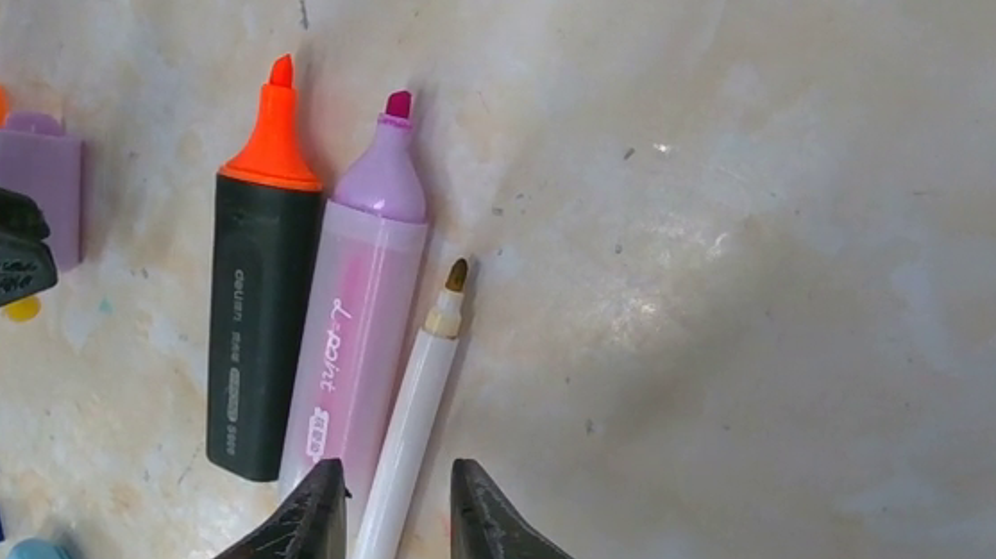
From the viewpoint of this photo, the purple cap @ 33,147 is 209 millimeters away.
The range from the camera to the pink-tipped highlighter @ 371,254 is 162 millimeters.
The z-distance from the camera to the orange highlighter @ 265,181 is 170 millimeters.
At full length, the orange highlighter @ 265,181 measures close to 98 millimeters.
